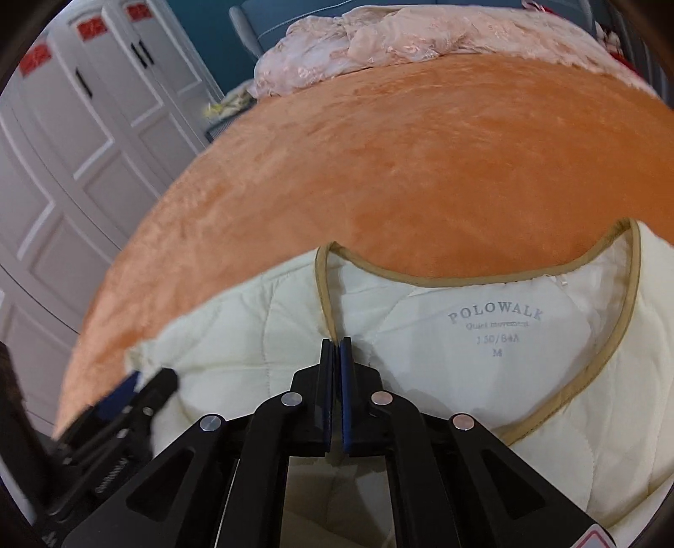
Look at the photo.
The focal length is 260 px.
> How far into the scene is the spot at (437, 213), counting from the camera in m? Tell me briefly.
About 0.155 metres.
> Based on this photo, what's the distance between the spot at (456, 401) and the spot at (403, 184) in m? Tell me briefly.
Around 0.155 metres, point to point.
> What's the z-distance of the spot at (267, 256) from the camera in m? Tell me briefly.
Close to 0.191 metres.
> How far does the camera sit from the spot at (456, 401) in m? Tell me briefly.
The camera is 0.087 metres from the spot at (456, 401).
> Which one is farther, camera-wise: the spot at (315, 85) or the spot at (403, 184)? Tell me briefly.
I think the spot at (315, 85).
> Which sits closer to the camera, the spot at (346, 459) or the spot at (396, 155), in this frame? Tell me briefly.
The spot at (346, 459) is closer to the camera.
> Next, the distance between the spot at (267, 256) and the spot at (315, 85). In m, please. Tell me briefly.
That's roughly 0.766 metres.
